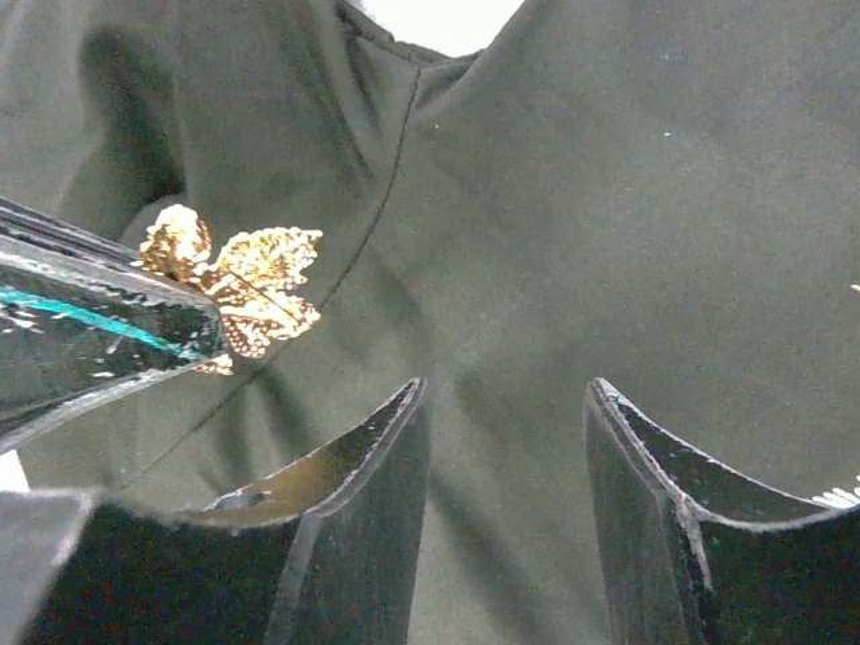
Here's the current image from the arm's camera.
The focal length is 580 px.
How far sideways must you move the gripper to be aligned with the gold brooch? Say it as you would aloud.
five centimetres to the left
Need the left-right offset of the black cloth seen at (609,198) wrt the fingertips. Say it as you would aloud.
three centimetres to the right
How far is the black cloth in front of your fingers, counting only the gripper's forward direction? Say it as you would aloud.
five centimetres
